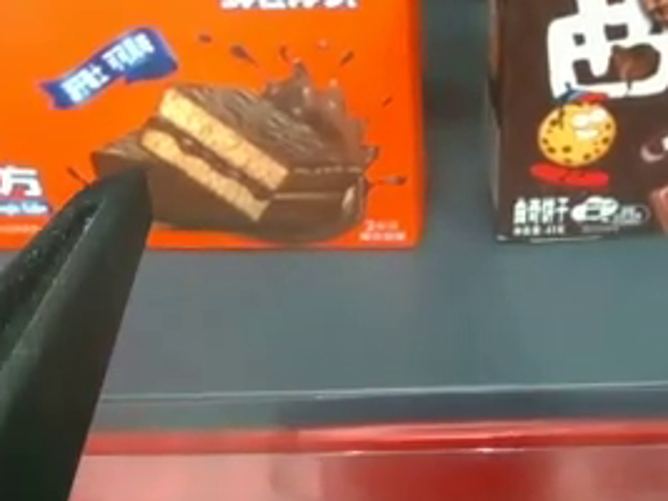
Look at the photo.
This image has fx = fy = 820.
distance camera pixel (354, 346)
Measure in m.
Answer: 0.222 metres from the camera.
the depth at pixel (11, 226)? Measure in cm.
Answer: It's roughly 26.2 centimetres from the lens.
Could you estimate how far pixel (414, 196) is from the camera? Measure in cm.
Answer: It's about 23.6 centimetres away.
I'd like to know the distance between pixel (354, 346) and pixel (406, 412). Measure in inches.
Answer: That's roughly 1.0 inches.
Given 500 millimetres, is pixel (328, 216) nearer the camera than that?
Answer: yes
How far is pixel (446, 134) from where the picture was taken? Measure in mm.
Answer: It's about 294 millimetres away.
